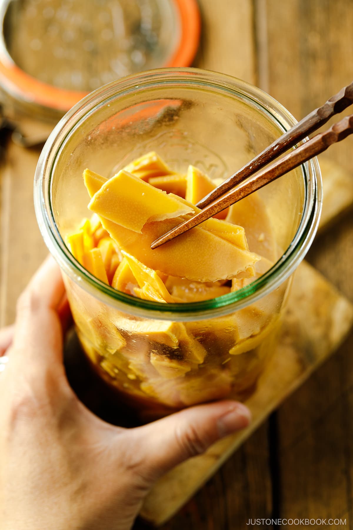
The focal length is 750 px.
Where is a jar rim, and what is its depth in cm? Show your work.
Position in the image: (186, 307)
Edges: (36, 169), (315, 233)
Size in the image = sqrt((315 - 36)^2 + (233 - 169)^2) = 286 px
Real size: about 10.8 cm
Distance = focal length * real size / size in the image = 750 * 10.8 / 286 = 28.3 cm
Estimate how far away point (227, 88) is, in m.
0.307
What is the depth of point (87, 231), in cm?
31.0
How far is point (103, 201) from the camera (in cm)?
27.4
